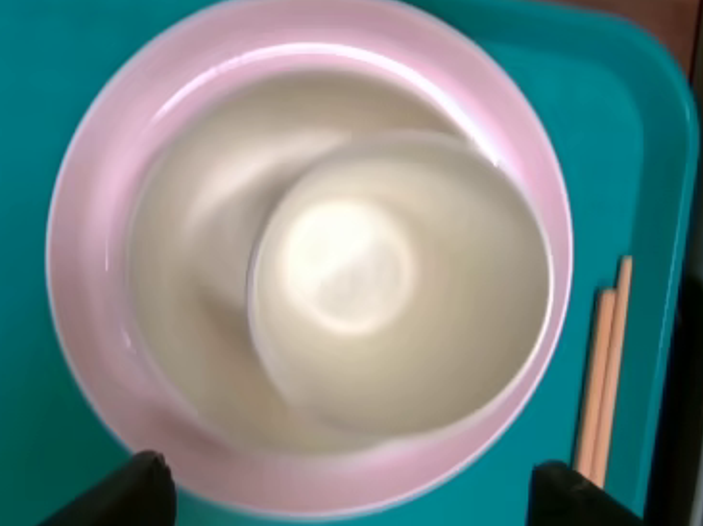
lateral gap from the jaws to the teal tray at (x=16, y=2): Left by 11.7 centimetres
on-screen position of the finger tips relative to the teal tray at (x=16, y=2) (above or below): Below
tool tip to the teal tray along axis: 16.3 centimetres
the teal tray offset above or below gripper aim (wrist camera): Up by 5.9 centimetres
